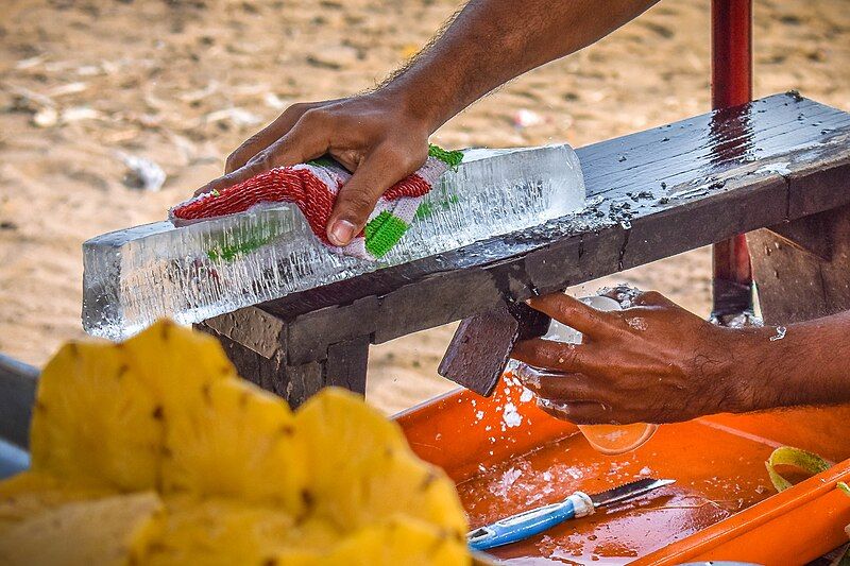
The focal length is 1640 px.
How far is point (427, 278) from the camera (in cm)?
132.1
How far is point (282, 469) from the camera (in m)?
0.84
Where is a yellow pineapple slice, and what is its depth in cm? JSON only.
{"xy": [237, 534], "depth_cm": 83.4}
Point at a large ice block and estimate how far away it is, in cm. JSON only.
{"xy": [295, 251], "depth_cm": 133.1}
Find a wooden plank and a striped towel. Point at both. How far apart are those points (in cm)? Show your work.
Wooden plank: pixel (489, 345), depth ≈ 139.6 cm
Striped towel: pixel (322, 199), depth ≈ 132.9 cm
Gap across the image ≈ 18.3 cm
Depth gap = 139.6 - 132.9 = 6.7 cm
Distance = √(gap across the image² + depth gap²) = √(18.3² + 6.7²) = 19.5 cm
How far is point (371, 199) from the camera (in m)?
1.35
